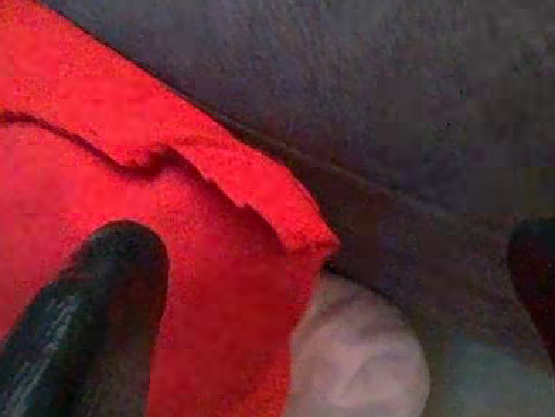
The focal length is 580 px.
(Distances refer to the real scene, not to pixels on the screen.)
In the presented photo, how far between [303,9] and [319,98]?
0.02 meters

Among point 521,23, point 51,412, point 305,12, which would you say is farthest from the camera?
point 305,12

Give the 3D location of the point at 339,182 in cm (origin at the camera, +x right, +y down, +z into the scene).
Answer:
(1.8, -0.7, 16.4)

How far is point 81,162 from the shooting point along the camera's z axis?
16.2 cm

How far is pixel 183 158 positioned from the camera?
15.1 cm

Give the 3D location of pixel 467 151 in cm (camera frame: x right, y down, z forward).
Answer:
(4.6, -1.4, 13.8)

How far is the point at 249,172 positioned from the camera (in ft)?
0.49

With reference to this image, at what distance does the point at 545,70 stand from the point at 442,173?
3.4 centimetres

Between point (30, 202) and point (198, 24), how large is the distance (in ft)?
0.24

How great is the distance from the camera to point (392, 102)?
5.68 inches

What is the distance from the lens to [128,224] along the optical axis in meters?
0.10

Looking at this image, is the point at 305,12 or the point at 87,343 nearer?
the point at 87,343

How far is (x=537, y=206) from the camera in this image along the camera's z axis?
0.13m

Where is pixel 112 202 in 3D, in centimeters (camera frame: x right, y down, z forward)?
(-4.4, -0.2, 15.3)

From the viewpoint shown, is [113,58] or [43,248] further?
[113,58]

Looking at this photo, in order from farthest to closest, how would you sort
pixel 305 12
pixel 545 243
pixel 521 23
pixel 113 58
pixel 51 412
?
pixel 113 58, pixel 305 12, pixel 521 23, pixel 545 243, pixel 51 412

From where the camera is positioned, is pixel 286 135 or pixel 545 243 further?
pixel 286 135

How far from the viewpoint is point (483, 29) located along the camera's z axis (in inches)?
5.03

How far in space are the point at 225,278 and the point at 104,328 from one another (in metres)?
0.08

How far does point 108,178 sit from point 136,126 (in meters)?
0.02

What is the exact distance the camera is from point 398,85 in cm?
14.2

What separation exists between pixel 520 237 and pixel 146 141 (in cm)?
9.8

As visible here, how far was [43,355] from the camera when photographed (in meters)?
0.06
